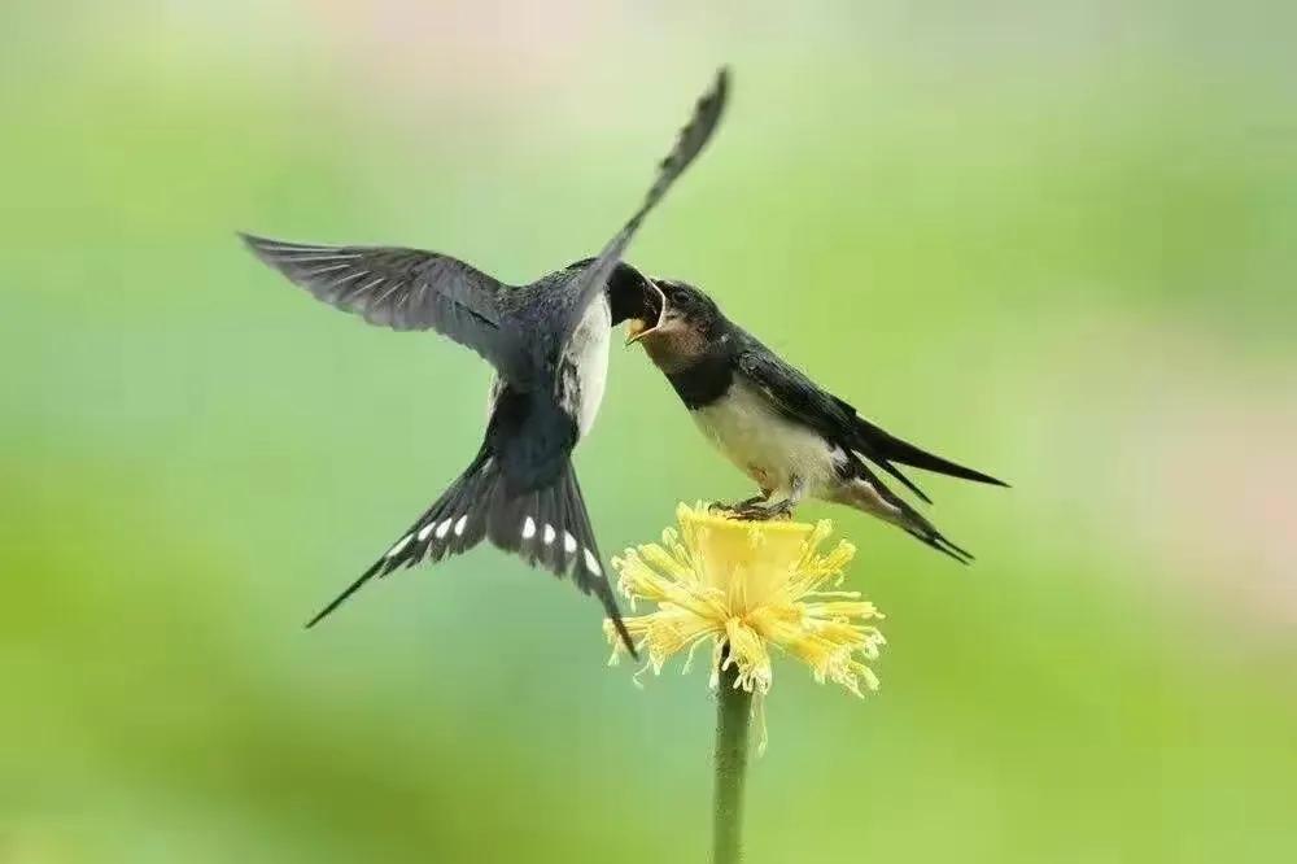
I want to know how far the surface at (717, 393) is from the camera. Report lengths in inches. 31.4 inches or so.
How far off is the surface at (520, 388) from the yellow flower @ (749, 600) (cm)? 12.7 centimetres
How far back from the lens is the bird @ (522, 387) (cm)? Depth: 77.8 centimetres.
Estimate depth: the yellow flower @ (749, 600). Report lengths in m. It's about 0.717 metres away.
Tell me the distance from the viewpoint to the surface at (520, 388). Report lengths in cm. I'd estimate 77.8 centimetres.
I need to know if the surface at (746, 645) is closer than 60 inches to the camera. yes
